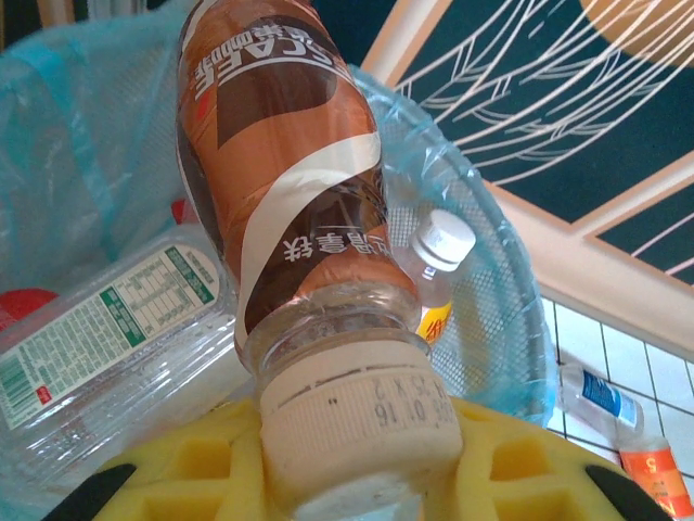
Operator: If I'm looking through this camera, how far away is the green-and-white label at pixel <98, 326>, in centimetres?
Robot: ~14.9 centimetres
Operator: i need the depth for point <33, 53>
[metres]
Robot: ~0.158 metres
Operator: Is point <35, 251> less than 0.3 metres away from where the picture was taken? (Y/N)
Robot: Y
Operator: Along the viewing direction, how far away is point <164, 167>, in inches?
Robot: ~9.7 inches
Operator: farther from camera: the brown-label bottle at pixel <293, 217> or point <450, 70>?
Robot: Point <450, 70>
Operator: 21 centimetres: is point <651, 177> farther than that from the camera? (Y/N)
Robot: Y
